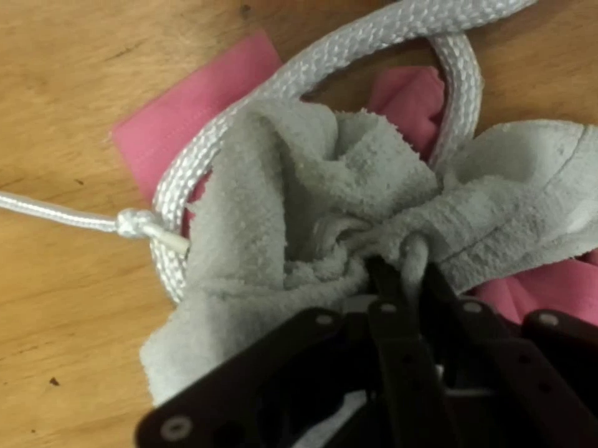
distance from camera to the spot at (539, 203)? Tell me briefly.
From the viewpoint of this photo, the spot at (539, 203) is 14.5 centimetres away.
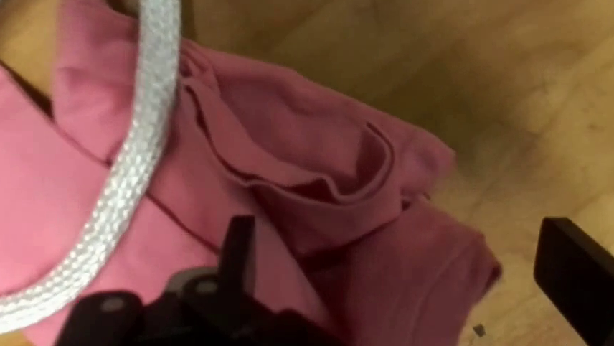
distance from camera to the spot at (273, 324)? Tell me briefly.
From the viewpoint of this photo, the spot at (273, 324) is 9.5 centimetres away.
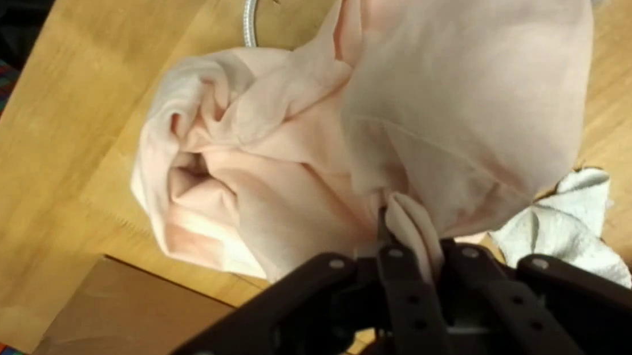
distance from camera to the spot at (627, 28)? Tell me briefly.
From the viewpoint of this photo, the spot at (627, 28) is 24.5 centimetres away.
